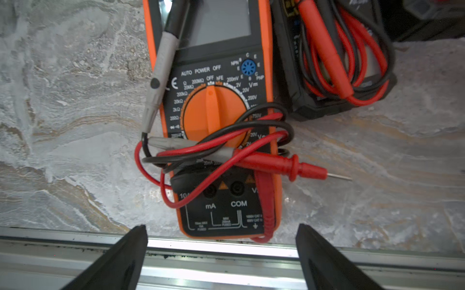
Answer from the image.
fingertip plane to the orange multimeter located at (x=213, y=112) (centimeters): 3.5
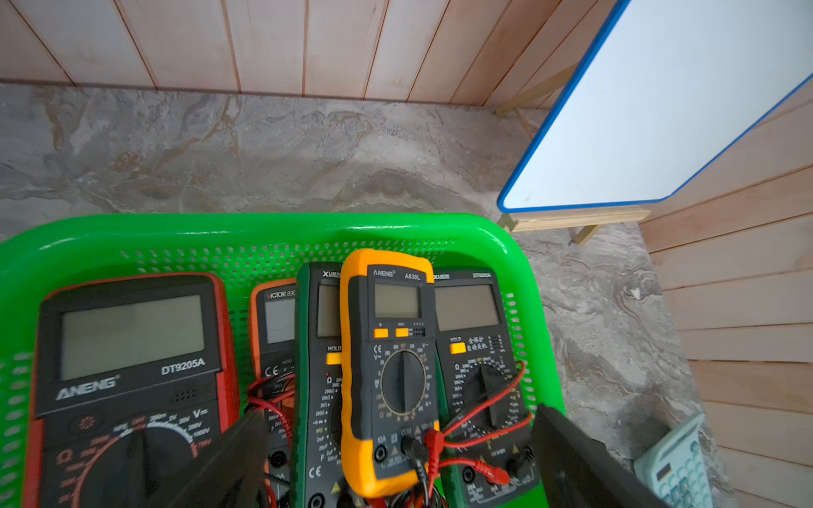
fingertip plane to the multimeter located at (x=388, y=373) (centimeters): 6.6
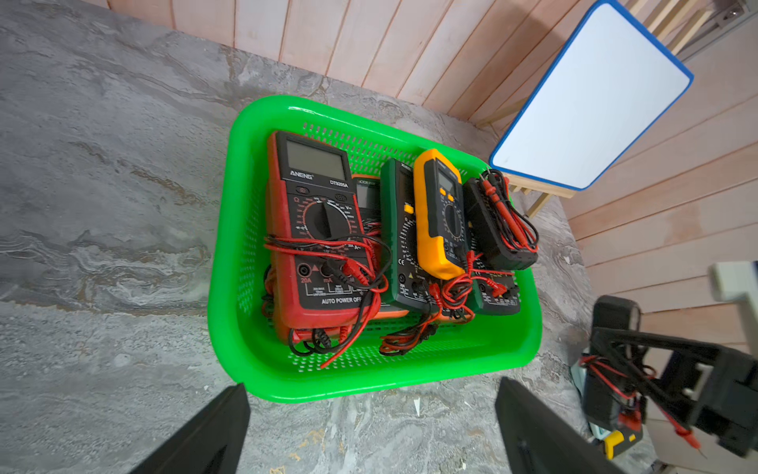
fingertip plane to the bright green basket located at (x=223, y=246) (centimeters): 11.3
